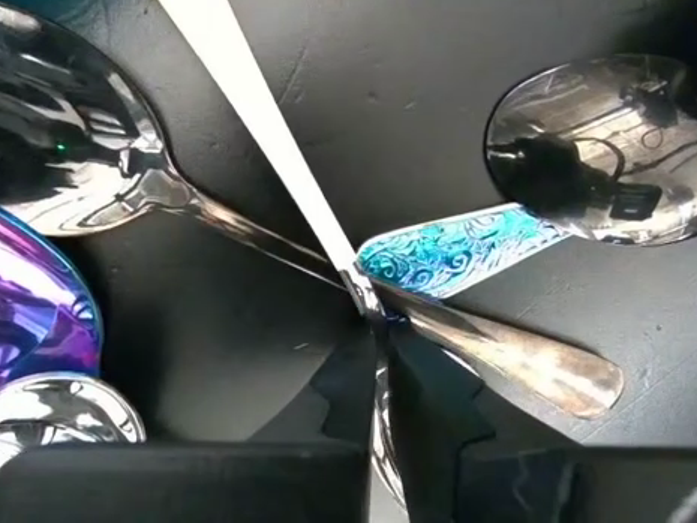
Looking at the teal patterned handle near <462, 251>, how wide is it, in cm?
1.7 cm
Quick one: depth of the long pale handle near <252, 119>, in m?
0.101 m
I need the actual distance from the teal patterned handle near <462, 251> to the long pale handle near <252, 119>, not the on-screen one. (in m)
0.056 m
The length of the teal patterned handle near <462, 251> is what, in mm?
45 mm
